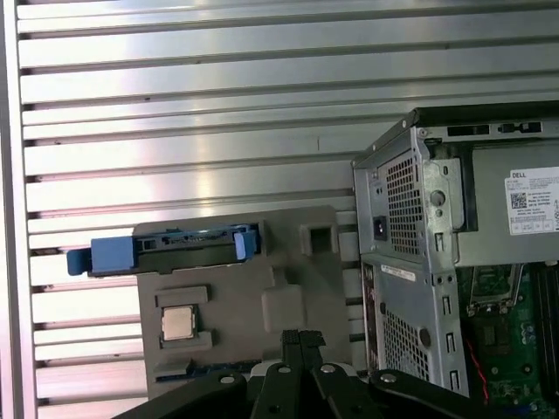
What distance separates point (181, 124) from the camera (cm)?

38.3 centimeters

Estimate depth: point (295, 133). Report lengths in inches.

15.1 inches

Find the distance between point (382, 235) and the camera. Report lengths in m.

0.338 meters

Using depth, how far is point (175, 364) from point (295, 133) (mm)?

276 millimeters

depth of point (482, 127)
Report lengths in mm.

216 millimeters

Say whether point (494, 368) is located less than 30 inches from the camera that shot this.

Yes

